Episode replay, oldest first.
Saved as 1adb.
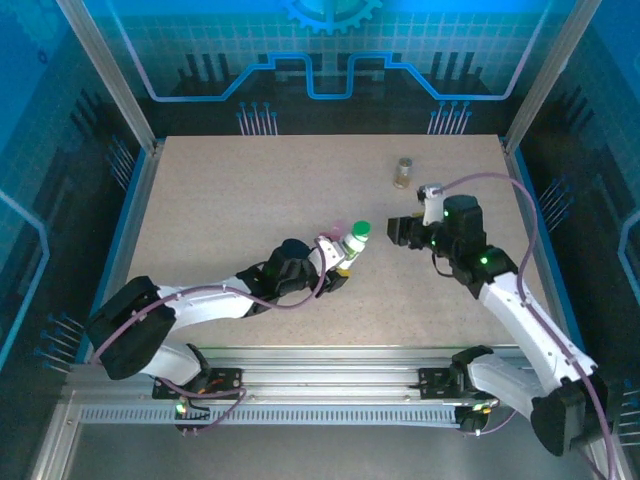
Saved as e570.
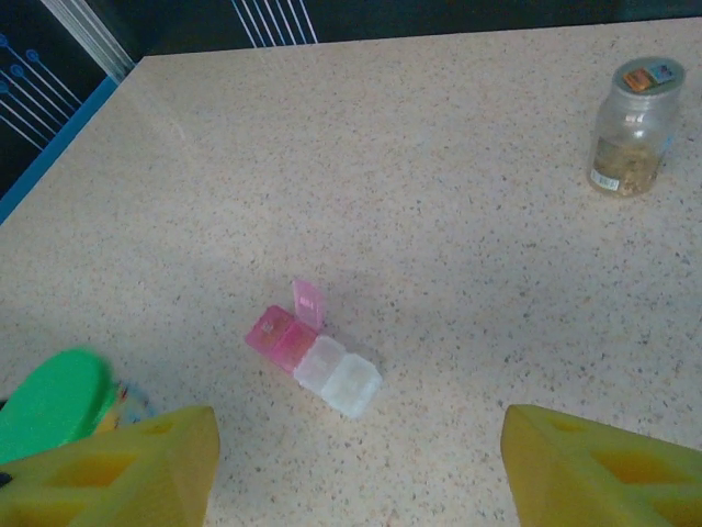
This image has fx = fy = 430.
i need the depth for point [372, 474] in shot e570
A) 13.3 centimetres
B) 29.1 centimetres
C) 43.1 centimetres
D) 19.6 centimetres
B
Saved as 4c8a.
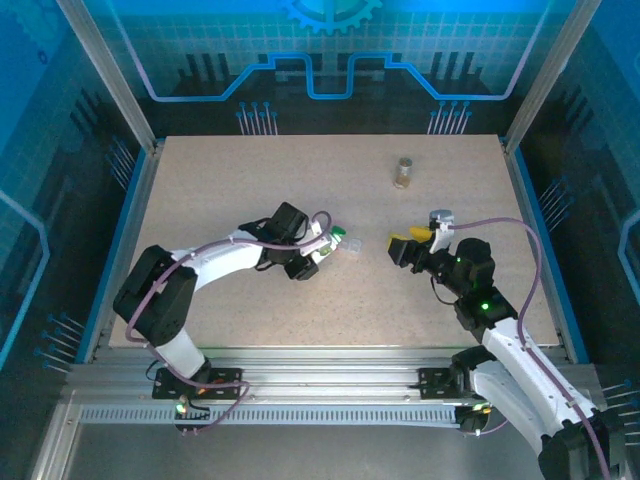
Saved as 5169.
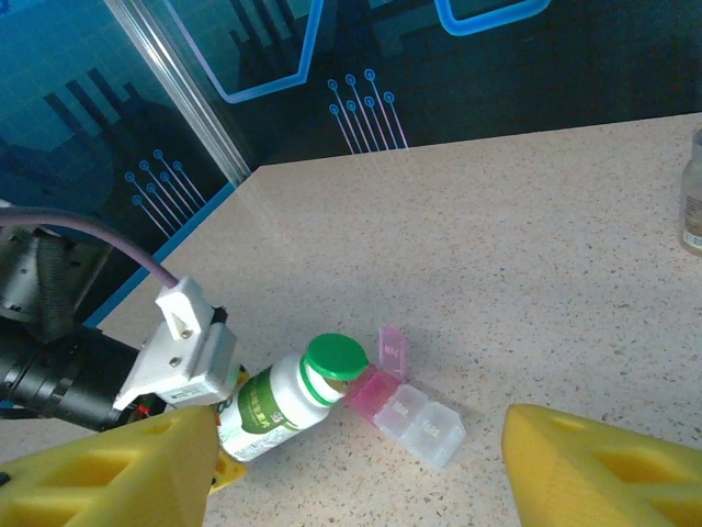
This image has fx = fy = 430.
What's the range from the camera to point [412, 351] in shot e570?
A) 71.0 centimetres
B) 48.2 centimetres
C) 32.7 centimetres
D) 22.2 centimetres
C
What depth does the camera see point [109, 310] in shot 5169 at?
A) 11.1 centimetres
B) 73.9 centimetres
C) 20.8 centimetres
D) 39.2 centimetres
B
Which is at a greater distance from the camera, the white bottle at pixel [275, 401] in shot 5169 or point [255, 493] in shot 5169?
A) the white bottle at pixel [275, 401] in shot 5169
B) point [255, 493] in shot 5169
B
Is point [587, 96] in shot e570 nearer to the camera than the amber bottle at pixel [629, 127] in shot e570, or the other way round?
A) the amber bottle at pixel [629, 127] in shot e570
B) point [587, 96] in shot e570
A
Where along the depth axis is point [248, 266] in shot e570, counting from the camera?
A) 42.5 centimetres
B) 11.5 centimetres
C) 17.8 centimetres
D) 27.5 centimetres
A
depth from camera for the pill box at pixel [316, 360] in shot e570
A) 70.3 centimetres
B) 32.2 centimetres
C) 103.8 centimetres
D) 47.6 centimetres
B
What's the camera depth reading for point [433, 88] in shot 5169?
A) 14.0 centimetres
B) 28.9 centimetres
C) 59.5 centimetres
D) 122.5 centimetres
C
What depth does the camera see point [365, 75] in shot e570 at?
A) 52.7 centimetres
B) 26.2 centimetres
A
